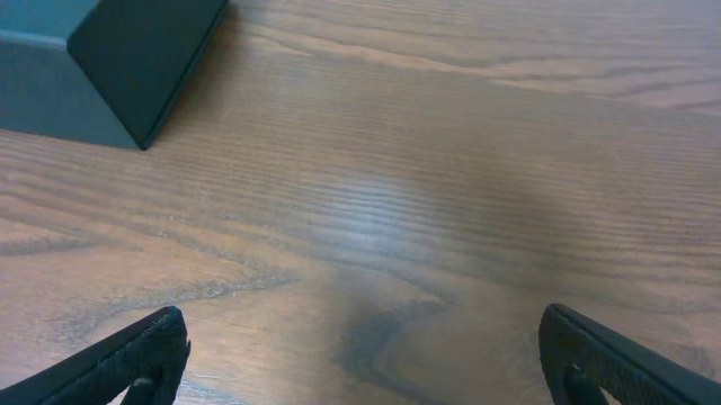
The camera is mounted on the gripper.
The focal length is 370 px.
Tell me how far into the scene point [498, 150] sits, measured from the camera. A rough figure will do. 0.25 meters.
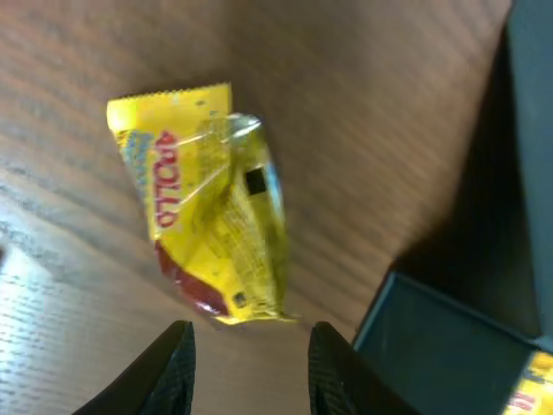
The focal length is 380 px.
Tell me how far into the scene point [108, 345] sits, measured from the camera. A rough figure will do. 0.16 meters.
